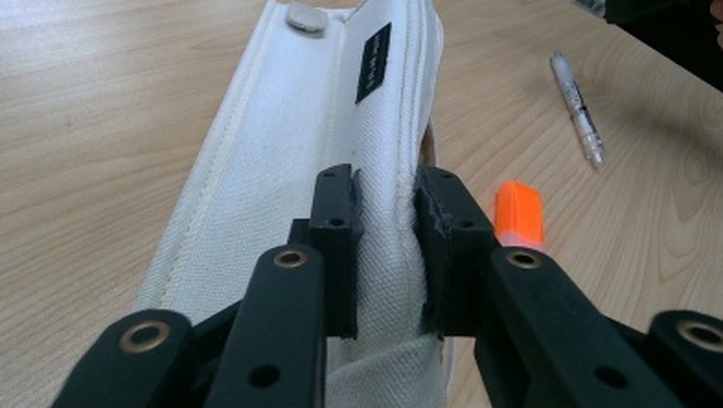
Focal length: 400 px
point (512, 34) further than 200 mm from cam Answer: yep
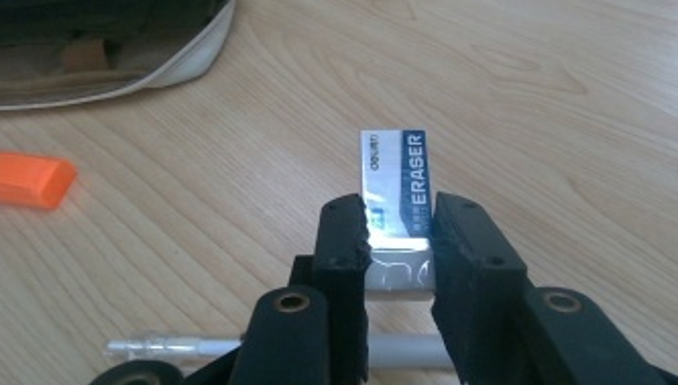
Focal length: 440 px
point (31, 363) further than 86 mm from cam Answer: yep
